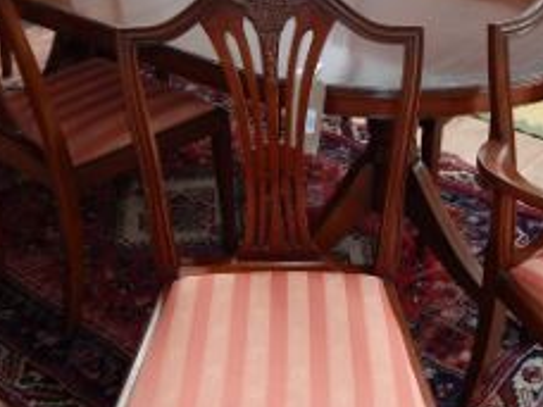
<question>From the camera, how far is the striped seat cushion at x=277, y=379?
1: 1.59 metres 2: 2.83 metres</question>
<answer>1</answer>
<question>Next, the distance between the spot at x=20, y=336 and the striped seat cushion at x=277, y=379.
1: 2.00 metres 2: 0.23 metres 3: 0.97 metres 4: 0.47 metres</question>
<answer>3</answer>
<question>I'd like the distance from the camera to the spot at x=20, y=336.
1: 2.36 metres 2: 22.93 metres 3: 10.74 metres 4: 5.03 metres</question>
<answer>1</answer>
<question>From the viewpoint of this shot, is the spot at x=198, y=20 under 0.8 metres away?
1: Yes 2: No</question>
<answer>2</answer>
<question>How far is the spot at x=308, y=289 from me, looking through this camera?
1: 2.61 metres 2: 1.78 metres 3: 3.84 metres</question>
<answer>2</answer>
